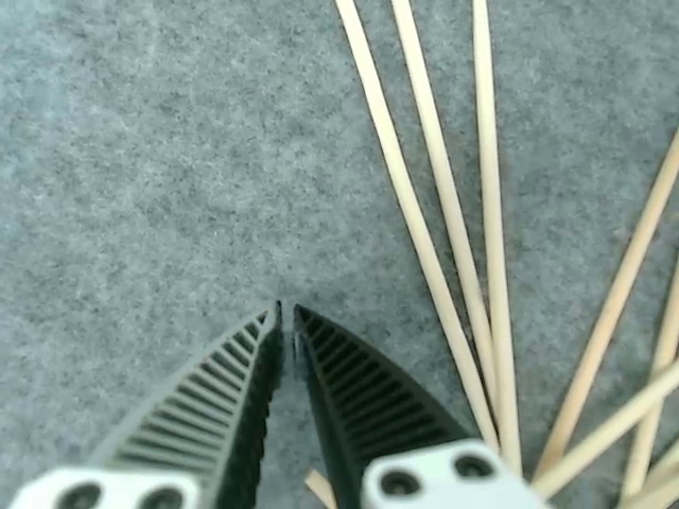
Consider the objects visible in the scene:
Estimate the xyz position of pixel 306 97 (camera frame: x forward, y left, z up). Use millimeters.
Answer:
(158, 11, 52)

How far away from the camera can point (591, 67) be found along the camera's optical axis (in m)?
0.182

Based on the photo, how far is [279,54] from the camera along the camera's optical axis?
0.157 meters

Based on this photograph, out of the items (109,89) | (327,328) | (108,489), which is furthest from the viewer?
(109,89)

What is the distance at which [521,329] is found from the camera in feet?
0.539

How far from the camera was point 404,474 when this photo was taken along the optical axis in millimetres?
74

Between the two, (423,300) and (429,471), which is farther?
(423,300)

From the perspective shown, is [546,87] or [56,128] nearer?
[56,128]

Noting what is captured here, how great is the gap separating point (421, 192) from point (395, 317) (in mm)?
43

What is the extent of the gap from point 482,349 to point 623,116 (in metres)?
0.106

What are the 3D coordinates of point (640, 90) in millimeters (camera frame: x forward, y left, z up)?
(186, -117, 64)

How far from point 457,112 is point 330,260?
7.0cm

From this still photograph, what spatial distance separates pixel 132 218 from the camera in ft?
0.465

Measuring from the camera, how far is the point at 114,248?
0.140 meters

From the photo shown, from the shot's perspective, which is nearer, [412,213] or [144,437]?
[144,437]

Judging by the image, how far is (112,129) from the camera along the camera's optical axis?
14.3 centimetres

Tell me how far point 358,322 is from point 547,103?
0.107 m

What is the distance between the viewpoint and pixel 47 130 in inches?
5.48

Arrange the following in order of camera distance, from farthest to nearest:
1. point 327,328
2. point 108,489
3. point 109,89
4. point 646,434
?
point 646,434 → point 109,89 → point 327,328 → point 108,489

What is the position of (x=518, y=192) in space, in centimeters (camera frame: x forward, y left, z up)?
(17.0, -6.4, 2.2)

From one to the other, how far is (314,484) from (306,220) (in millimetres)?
80

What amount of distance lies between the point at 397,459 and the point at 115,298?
0.325 ft

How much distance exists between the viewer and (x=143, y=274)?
0.141 meters
